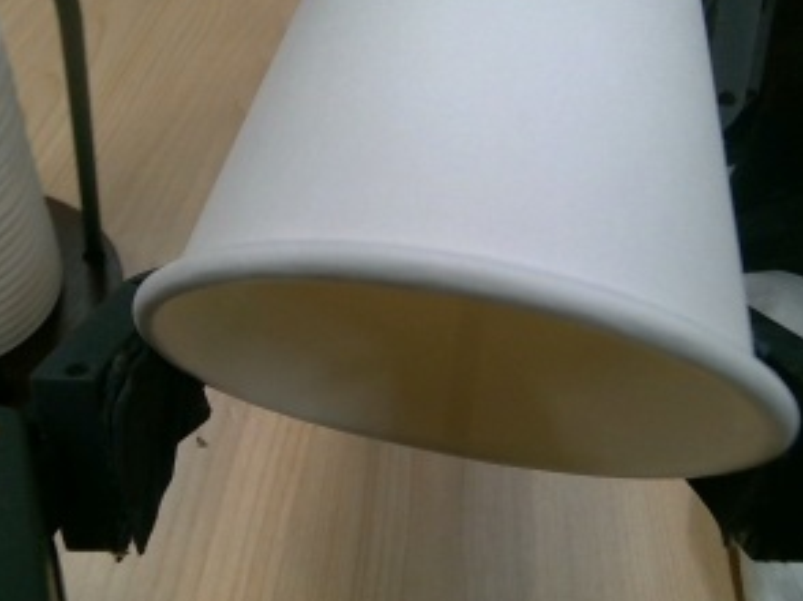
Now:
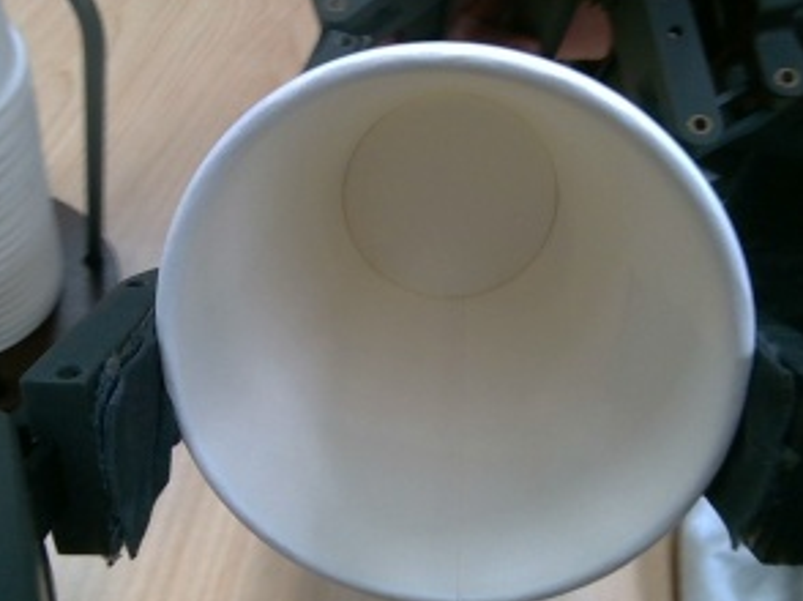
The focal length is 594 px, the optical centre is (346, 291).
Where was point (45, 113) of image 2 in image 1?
[33, 115]
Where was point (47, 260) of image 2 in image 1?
[44, 255]
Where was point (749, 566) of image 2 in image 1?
out of view
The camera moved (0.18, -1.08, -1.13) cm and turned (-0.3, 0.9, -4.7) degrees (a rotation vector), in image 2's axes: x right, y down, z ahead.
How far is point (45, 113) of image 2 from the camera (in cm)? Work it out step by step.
Match in image 1: (33, 115)
Lens distortion: small
With the camera's turn undone = (33, 115) rotated by (0.3, -0.9, 4.7) degrees = (36, 84)
Parallax in y = 84 - 113 = -29 px
Pixels from centre = 84 - 291 = -207 px
Depth = (focal length × move down - pixels from centre × move ahead) / parallax = (594 × (-1.08) - (-207) × (-1.13)) / (-29) = (-641.52 - 233.91) / (-29) = -875.43 / (-29) = 30.2 cm
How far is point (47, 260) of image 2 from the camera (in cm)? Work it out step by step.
Match in image 1: (44, 255)
Lens distortion: small
With the camera's turn undone = (44, 255) rotated by (0.3, -0.9, 4.7) degrees = (36, 226)
Parallax in y = 226 - 260 = -34 px
Pixels from centre = 226 - 291 = -65 px
Depth = (focal length × move down - pixels from centre × move ahead) / parallax = (594 × (-1.08) - (-65) × (-1.13)) / (-34) = (-641.52 - 73.45) / (-34) = -714.97 / (-34) = 21.0 cm
